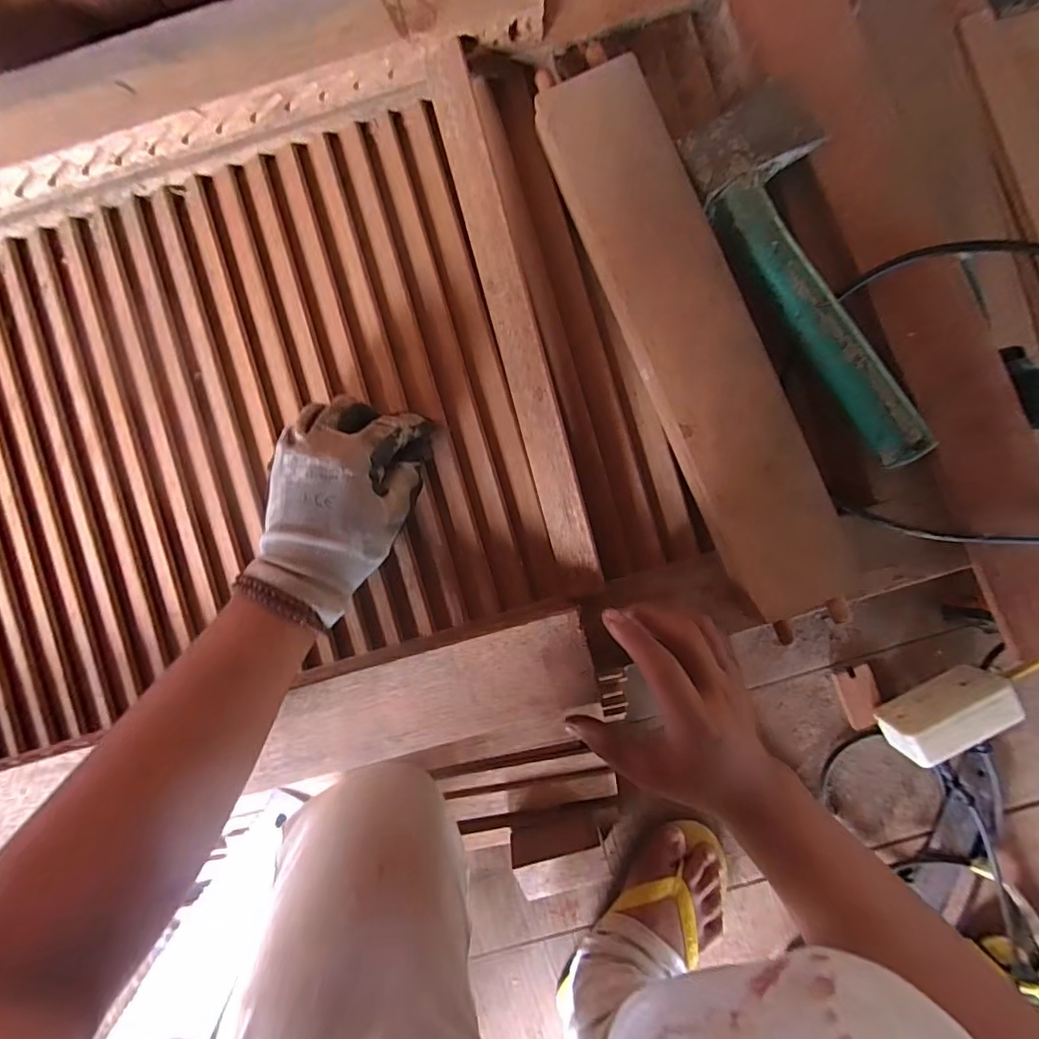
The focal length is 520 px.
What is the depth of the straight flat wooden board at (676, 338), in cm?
34.2
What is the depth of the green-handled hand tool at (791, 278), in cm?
34.4
